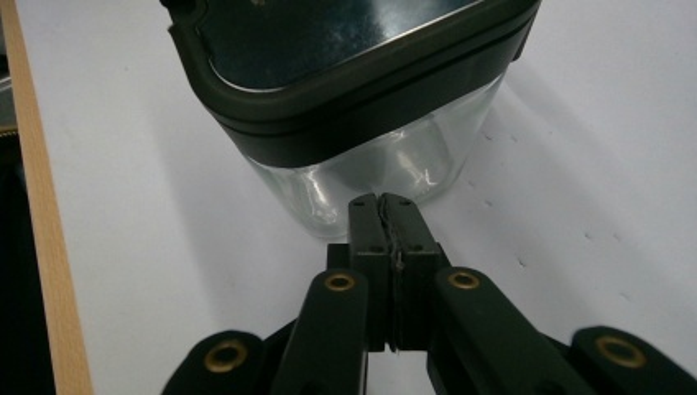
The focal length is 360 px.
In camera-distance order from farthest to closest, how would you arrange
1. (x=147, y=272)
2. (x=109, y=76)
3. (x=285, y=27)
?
(x=109, y=76)
(x=147, y=272)
(x=285, y=27)

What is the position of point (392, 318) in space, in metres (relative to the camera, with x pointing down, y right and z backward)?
(0.027, 0.010, -0.079)

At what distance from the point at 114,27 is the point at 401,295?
216 millimetres

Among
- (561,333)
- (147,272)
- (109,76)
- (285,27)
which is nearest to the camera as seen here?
(285,27)

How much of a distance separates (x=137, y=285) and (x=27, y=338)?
2.03 inches

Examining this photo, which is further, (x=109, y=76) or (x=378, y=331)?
(x=109, y=76)

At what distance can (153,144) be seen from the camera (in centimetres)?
16.6

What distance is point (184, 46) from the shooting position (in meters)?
0.066

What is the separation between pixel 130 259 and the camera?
0.480ft

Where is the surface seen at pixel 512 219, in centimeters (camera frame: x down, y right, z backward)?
(0.9, 6.4, -13.9)

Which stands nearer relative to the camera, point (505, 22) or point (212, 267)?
point (505, 22)

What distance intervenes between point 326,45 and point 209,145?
118mm

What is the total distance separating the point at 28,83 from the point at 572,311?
0.271m

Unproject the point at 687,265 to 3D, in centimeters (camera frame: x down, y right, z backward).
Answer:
(2.5, 12.2, -12.7)

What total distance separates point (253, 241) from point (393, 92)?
0.326 ft

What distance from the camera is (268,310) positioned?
0.442 feet

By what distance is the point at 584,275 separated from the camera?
0.424 ft

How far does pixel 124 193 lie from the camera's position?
0.517ft

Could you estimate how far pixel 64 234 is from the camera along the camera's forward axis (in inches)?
6.00

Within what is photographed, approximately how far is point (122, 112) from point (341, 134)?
0.155 metres

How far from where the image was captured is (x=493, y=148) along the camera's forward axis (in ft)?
0.494

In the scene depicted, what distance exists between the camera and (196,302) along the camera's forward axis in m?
0.138
